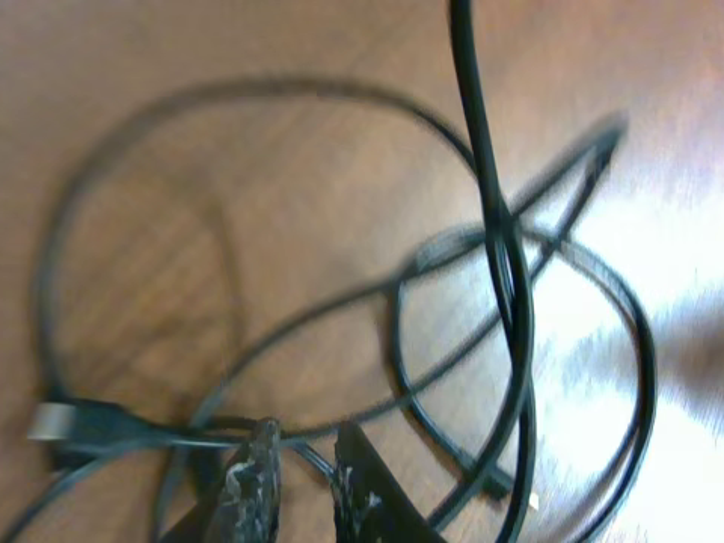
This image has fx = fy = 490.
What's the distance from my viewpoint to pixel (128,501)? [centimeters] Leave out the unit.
21.1
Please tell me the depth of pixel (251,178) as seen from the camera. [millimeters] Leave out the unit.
280
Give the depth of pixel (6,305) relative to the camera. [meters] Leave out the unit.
0.223
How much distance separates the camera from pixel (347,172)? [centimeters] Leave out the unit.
29.8
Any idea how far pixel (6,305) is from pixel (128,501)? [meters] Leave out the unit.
0.111
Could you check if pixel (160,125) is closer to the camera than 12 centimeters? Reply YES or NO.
NO
